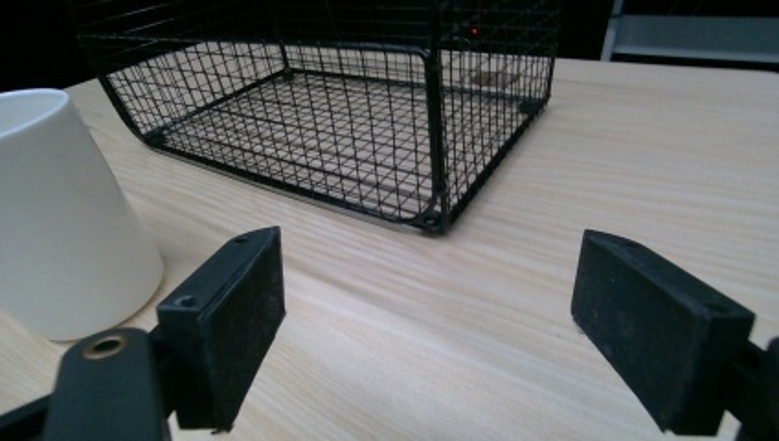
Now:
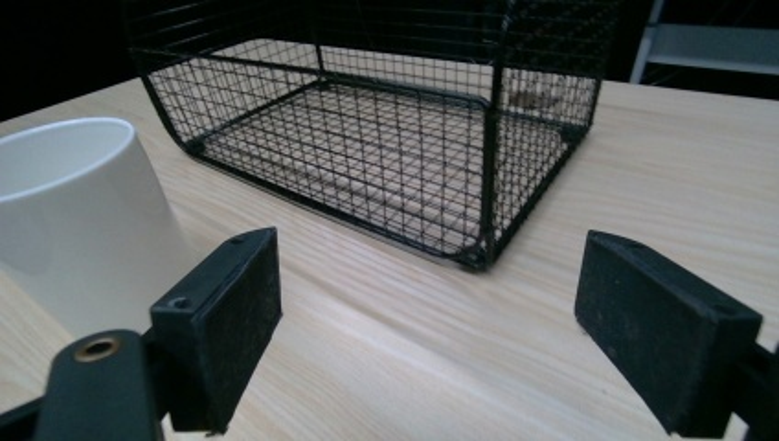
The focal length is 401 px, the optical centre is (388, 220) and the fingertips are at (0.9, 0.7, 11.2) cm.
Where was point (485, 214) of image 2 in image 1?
[436, 175]
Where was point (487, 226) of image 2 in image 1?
[439, 186]
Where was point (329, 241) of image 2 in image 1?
[290, 217]
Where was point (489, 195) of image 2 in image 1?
[438, 155]
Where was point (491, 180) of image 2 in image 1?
[439, 140]
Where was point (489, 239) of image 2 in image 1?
[444, 203]
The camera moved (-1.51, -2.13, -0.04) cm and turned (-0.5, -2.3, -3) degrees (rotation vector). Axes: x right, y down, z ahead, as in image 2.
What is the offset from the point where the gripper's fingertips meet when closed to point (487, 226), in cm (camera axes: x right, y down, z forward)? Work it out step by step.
Same point in image 1: (439, 186)
Lens distortion: small
Without the rotation = (439, 186) rotated by (0.5, 2.3, 3) degrees = (457, 185)
Disparity in y = 185 - 226 = -41 px
Pixels from centre = 185 - 220 = -35 px
Depth = (focal length × move down - pixels from centre × move ahead) / disparity = (401 × (-2.13) - (-35) × (-0.04)) / (-41) = (-854.13 - 1.4) / (-41) = -855.53 / (-41) = 20.9 cm
Right of the camera = (x - centre x) × depth / focal length = (487 - 388) × 20.9 / 401 = 5.2 cm
Down from the camera = (y - centre y) × depth / focal length = (226 - 220) × 20.9 / 401 = 0.3 cm
Offset = (right, down, depth) - fingertips = (5.2, 0.3, 20.9) - (0.9, 0.7, 11.2) = (4.3, -0.4, 9.7) cm
Between the fingers? no
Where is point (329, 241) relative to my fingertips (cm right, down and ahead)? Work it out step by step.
Same point in image 1: (290, 217)
Lens distortion: small
Without the rotation = (290, 217) rotated by (0.5, 2.3, 3) degrees = (307, 209)
Disparity in y = 209 - 241 = -32 px
Pixels from centre = 209 - 220 = -11 px
Depth = (focal length × move down - pixels from centre × move ahead) / disparity = (401 × (-2.13) - (-11) × (-0.04)) / (-32) = (-854.13 - 0.44) / (-32) = -854.57 / (-32) = 26.7 cm
Right of the camera = (x - centre x) × depth / focal length = (329 - 388) × 26.7 / 401 = -3.9 cm
Down from the camera = (y - centre y) × depth / focal length = (241 - 220) × 26.7 / 401 = 1.4 cm
Offset = (right, down, depth) - fingertips = (-3.9, 1.4, 26.7) - (0.9, 0.7, 11.2) = (-4.8, 0.7, 15.5) cm
Between the fingers? no
